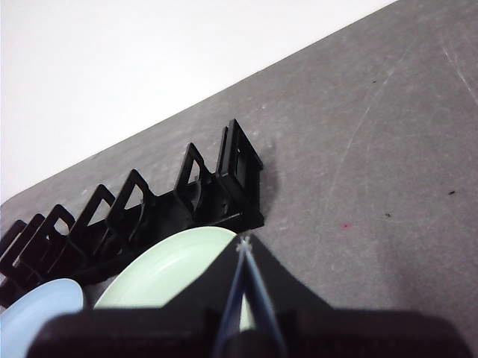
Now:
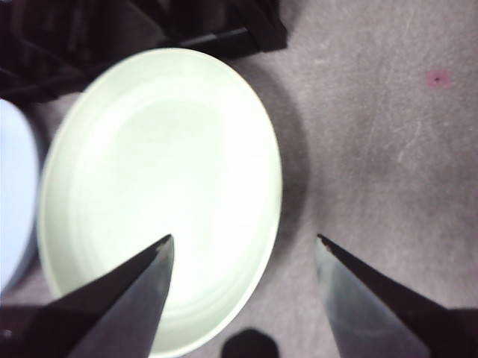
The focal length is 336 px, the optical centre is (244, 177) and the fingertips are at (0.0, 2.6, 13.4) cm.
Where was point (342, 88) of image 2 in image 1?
[295, 238]
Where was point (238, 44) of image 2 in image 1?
[235, 223]
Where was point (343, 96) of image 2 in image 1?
[297, 242]
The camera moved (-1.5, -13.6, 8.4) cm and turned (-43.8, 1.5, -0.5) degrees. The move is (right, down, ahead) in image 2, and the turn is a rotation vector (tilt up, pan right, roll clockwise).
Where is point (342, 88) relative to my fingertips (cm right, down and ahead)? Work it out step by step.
In image 1: (295, 238)
Lens distortion: small
Without the rotation = (295, 238) rotated by (43.8, -1.5, 0.5) degrees = (295, -45)
Shift in y = -45 - 88 = -133 px
Pixels from centre = -45 - 177 = -222 px
Depth = (focal length × move down - pixels from centre × move ahead) / shift = (336 × (-13.6) - (-222) × 8.4) / (-133) = (-4569.6 - (-1864.8)) / (-133) = -2704.8 / (-133) = 20.3 cm
Right of the camera = (x - centre x) × depth / focal length = (342 - 244) × 20.3 / 336 = 5.9 cm
Down from the camera = (y - centre y) × depth / focal length = (88 - 177) × 20.3 / 336 = -5.4 cm
Offset = (right, down, depth) - fingertips = (5.9, -5.4, 20.3) - (0.0, 2.6, 13.4) = (5.9, -8.0, 6.9) cm
Between the fingers? no
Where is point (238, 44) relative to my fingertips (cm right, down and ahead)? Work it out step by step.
In image 1: (235, 223)
Lens distortion: small
Without the rotation = (235, 223) rotated by (43.8, -1.5, 0.5) degrees = (224, -67)
Shift in y = -67 - 44 = -111 px
Pixels from centre = -67 - 177 = -244 px
Depth = (focal length × move down - pixels from centre × move ahead) / shift = (336 × (-13.6) - (-244) × 8.4) / (-111) = (-4569.6 - (-2049.6)) / (-111) = -2520 / (-111) = 22.7 cm
Right of the camera = (x - centre x) × depth / focal length = (238 - 244) × 22.7 / 336 = -0.4 cm
Down from the camera = (y - centre y) × depth / focal length = (44 - 177) × 22.7 / 336 = -9.0 cm
Offset = (right, down, depth) - fingertips = (-0.4, -9.0, 22.7) - (0.0, 2.6, 13.4) = (-0.4, -11.6, 9.3) cm
Between the fingers? no
